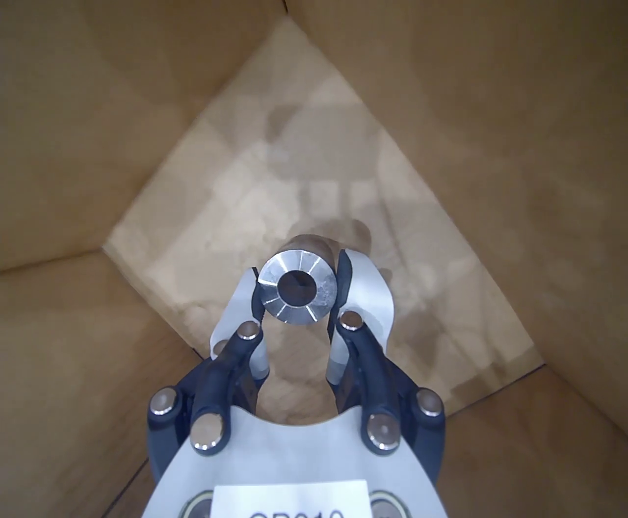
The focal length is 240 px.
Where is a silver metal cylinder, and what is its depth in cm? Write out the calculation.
Position in the image: (297, 279)
Endpoints: (259, 284), (335, 276)
Span in the image = √((335 - 259)² + (284 - 276)²) = 76 px
Actual span ≈ 3.6 cm
Depth = focal length · actual span / span in the image = 240 · 3.6 / 76 = 11.4 cm
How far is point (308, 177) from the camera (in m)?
0.154
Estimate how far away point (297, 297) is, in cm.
11.6
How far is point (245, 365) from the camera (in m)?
0.083
